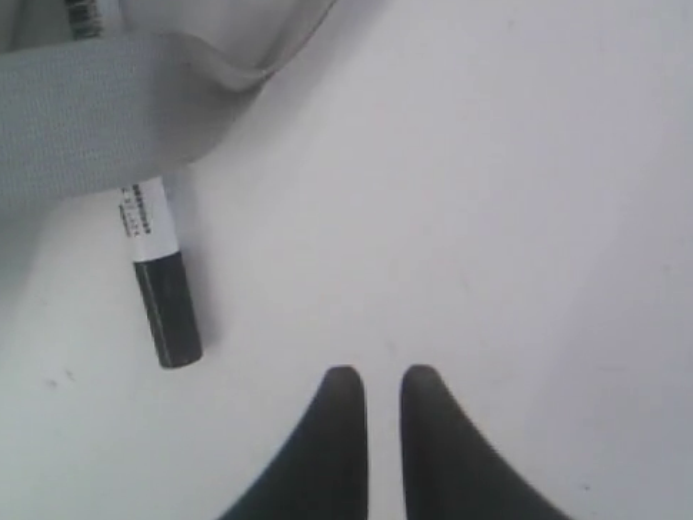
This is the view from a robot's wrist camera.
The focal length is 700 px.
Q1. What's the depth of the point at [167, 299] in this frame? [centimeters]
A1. approximately 20.9 centimeters

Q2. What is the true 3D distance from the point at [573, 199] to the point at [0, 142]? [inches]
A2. approximately 5.8 inches

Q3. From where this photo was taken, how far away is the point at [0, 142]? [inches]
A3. approximately 6.6 inches

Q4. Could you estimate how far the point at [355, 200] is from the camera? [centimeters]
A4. approximately 20.5 centimeters

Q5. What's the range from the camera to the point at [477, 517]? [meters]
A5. approximately 0.074 meters

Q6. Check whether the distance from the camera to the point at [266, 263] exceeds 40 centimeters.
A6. nope

